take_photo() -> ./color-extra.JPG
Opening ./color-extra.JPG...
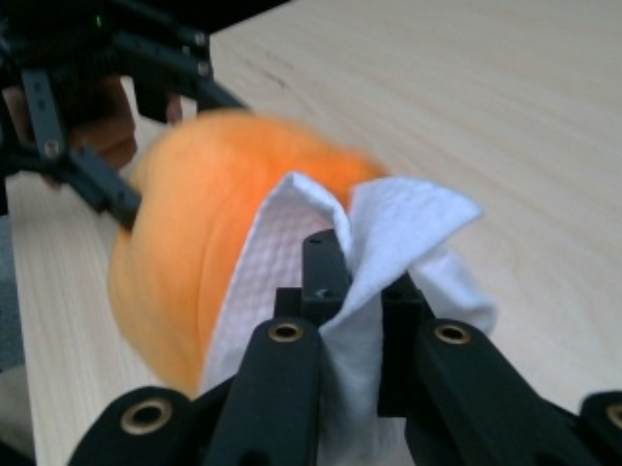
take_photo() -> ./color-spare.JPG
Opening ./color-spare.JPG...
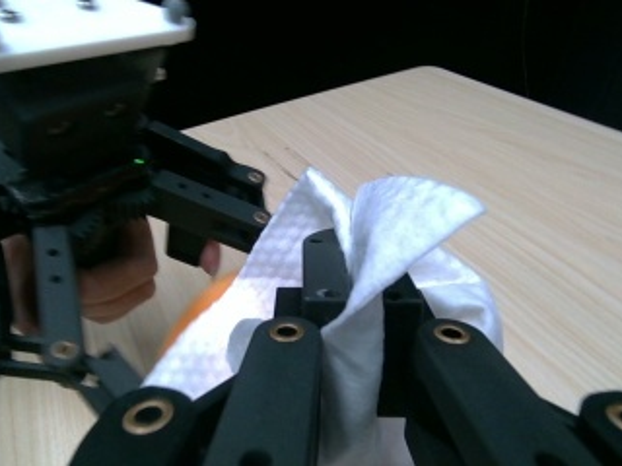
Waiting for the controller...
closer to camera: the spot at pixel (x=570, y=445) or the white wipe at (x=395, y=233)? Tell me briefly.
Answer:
The spot at pixel (x=570, y=445) is closest.
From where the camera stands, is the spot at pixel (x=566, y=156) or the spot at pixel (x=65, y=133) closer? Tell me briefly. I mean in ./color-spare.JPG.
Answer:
It's the spot at pixel (x=65, y=133).
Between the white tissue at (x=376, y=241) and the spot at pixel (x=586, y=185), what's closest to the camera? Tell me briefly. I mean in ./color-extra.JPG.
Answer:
Going with the white tissue at (x=376, y=241).
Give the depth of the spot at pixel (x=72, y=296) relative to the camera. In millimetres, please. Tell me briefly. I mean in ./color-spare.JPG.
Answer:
The spot at pixel (x=72, y=296) sits about 127 mm away.
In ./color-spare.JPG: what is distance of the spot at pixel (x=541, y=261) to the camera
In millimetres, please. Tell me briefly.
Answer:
Close to 308 mm.
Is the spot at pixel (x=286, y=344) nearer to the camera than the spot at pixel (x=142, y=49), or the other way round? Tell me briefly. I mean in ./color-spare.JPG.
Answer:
The spot at pixel (x=286, y=344).
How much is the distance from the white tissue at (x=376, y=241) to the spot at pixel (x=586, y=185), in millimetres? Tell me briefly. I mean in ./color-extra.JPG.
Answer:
That's roughly 222 mm.
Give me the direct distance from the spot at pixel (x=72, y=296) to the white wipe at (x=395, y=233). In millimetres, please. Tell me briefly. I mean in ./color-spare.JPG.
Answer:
Estimated: 101 mm.
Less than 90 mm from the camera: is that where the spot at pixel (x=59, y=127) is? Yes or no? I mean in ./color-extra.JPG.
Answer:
No.
